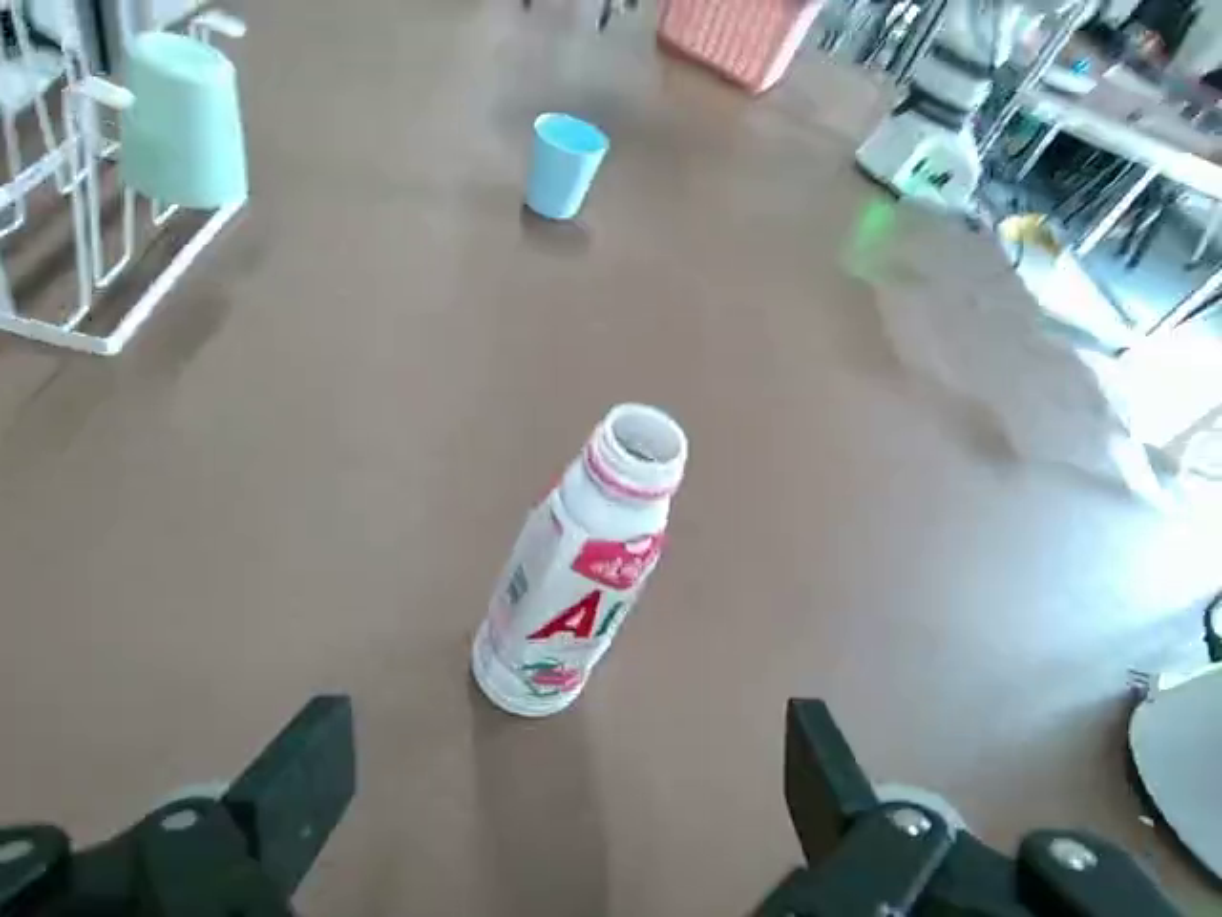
What's the camera's distance to the white bottle at x=587, y=549?
[A] 310 millimeters [B] 605 millimeters
Answer:
A
100 millimeters wide hole, the white bottle at x=587, y=549 pass or not
[A] Yes [B] No
Answer:
A
Where along the depth axis is the blue ceramic cup at x=184, y=148, counting from the camera?
[A] 214 millimeters [B] 985 millimeters [C] 459 millimeters [D] 99 millimeters
Answer:
C
